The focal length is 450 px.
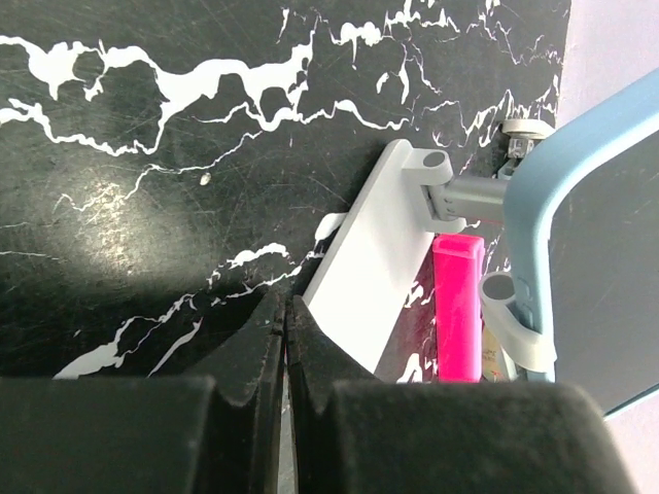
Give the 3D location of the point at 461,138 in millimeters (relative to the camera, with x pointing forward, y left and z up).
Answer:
(273, -78, 65)

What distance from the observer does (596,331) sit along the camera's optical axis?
0.131 meters

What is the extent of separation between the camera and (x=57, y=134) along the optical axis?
86 millimetres

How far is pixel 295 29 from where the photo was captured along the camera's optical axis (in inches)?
5.48

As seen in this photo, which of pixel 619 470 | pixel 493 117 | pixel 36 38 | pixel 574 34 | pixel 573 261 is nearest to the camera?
pixel 619 470

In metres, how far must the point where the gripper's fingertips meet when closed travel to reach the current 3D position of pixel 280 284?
0.007

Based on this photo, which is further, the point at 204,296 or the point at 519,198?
the point at 204,296

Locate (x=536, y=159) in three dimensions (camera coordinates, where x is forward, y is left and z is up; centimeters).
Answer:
(9.0, -4.0, 1.7)

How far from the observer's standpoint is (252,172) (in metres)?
0.133

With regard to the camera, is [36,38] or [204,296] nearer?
[36,38]

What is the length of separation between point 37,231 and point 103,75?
3.6cm

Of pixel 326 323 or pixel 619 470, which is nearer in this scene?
pixel 619 470

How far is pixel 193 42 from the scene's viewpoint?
109mm

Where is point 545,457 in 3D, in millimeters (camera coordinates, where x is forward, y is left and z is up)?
(32, -15, -14)

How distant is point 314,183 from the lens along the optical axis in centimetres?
15.9

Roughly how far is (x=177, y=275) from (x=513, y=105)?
31.7cm

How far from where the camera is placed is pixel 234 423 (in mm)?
42

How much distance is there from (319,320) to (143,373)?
2.71 inches

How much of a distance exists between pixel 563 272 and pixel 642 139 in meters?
0.033

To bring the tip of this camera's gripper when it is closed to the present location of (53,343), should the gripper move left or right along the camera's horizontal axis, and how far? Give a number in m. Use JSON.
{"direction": "left", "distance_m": 0.044}

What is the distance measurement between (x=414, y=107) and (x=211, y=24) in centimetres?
12.4

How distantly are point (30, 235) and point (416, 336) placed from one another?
215 millimetres

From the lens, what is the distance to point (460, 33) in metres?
0.247

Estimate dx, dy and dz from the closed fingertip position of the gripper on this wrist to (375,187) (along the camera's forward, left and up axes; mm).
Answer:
(34, -34, 43)

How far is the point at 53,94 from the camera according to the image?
84mm

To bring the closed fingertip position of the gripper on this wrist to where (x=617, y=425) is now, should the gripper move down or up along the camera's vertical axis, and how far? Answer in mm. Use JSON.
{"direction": "down", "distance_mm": 197}

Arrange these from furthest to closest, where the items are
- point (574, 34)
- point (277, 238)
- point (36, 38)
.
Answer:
1. point (574, 34)
2. point (277, 238)
3. point (36, 38)
